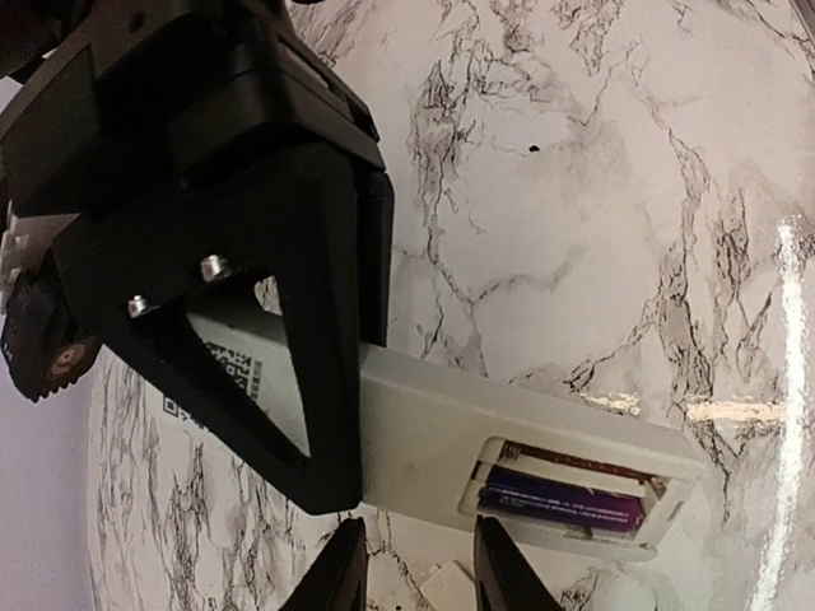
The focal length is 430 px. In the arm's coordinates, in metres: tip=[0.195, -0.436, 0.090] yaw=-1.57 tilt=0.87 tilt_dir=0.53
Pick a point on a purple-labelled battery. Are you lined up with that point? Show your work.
Purple-labelled battery: pixel (516, 493)
Spot straight below the gripper: (429, 534)
Error right in the image ≈ 0.021 m
Error up in the image ≈ 0.010 m
Image right, in the arm's axes = (cos(yaw), sin(yaw)) = (cos(-1.57), sin(-1.57)) = (0.001, -1.000)
Image up, in the arm's axes = (-sin(yaw), cos(yaw)) = (1.000, 0.001)
Move = error right · image right + error up · image up = 0.021 · (0.001, -1.000) + 0.010 · (1.000, 0.001) = (0.010, -0.021) m
New position = tip + move = (0.195, -0.436) + (0.010, -0.021) = (0.205, -0.457) m
Distance to move = √(0.010² + (-0.021)²) = 0.023 m
Lined up (within 0.02 m)? 0.023 ≥ 0.02, so no
